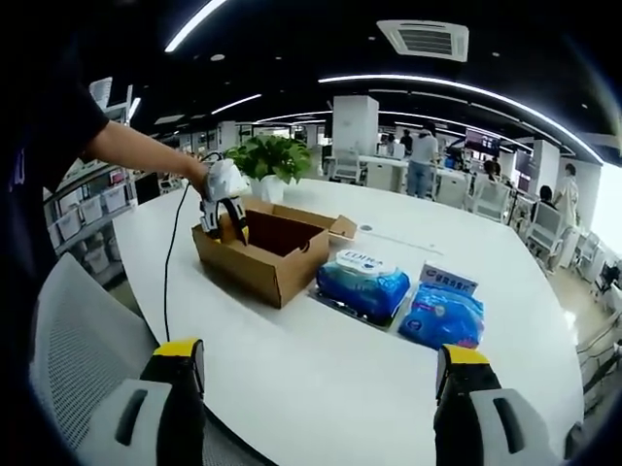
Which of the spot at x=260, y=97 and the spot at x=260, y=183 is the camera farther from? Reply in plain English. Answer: In this photo, of the spot at x=260, y=97 and the spot at x=260, y=183, the more distant one is the spot at x=260, y=97.
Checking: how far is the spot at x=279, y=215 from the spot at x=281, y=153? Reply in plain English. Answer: The Euclidean distance from the spot at x=279, y=215 to the spot at x=281, y=153 measures 28.0 cm.
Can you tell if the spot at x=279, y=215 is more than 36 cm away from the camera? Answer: Yes
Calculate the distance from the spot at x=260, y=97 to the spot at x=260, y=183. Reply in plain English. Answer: The actual distance between the spot at x=260, y=97 and the spot at x=260, y=183 is close to 513.3 cm.
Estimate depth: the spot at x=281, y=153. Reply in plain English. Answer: From the viewpoint of this photo, the spot at x=281, y=153 is 73.3 cm away.
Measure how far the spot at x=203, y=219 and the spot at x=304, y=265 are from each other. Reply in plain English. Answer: The vector from the spot at x=203, y=219 to the spot at x=304, y=265 has a length of 22.6 cm.
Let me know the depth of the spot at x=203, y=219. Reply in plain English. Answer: The camera's distance to the spot at x=203, y=219 comes out to 36.2 cm.
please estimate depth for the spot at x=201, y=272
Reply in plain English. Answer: The estimated depth of the spot at x=201, y=272 from the camera is 41.2 cm.
